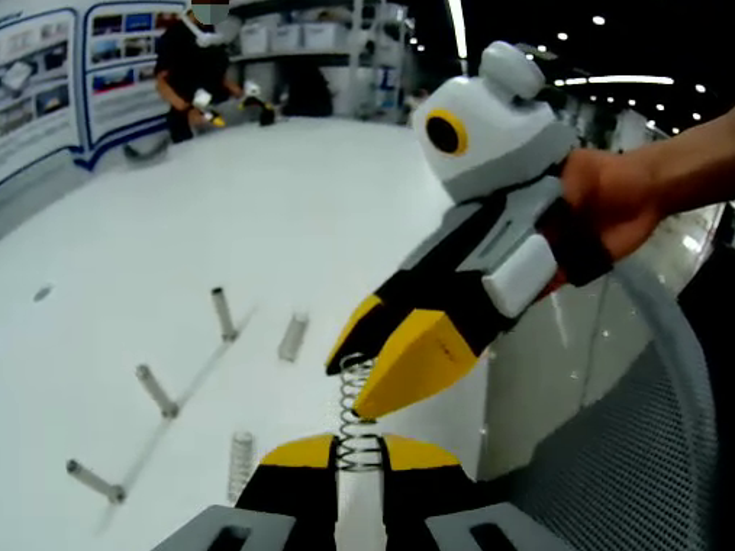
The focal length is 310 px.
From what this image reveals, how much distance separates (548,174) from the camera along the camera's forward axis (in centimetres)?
12.7

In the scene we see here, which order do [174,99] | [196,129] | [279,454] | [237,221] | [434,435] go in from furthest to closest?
[196,129]
[174,99]
[237,221]
[434,435]
[279,454]

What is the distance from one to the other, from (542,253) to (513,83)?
8.8 centimetres

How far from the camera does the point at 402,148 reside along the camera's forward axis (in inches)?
40.22

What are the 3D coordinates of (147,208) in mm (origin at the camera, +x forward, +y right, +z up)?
(503, -448, 146)

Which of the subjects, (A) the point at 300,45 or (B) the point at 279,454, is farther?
(A) the point at 300,45

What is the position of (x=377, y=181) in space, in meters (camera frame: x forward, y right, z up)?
(0.669, 0.024, 0.210)

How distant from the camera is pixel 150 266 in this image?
0.35m

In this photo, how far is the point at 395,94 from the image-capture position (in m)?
3.24

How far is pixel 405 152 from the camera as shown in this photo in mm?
965

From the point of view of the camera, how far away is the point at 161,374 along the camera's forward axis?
0.728 feet

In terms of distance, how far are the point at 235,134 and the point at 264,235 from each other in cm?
101.6

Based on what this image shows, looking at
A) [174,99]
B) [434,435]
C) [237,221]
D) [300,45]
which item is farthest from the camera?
[300,45]

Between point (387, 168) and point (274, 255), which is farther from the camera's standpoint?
point (387, 168)

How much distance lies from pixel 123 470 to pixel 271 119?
1537mm

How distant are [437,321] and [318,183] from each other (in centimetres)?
57.9

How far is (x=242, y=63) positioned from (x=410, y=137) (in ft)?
7.13

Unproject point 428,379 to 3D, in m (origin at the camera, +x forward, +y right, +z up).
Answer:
(0.114, 0.024, -0.040)

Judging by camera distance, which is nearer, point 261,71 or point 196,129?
point 196,129

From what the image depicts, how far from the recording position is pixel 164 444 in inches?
6.73

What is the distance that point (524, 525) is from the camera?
44 mm

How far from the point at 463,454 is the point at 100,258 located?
0.54m

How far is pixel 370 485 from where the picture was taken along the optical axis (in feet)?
0.57
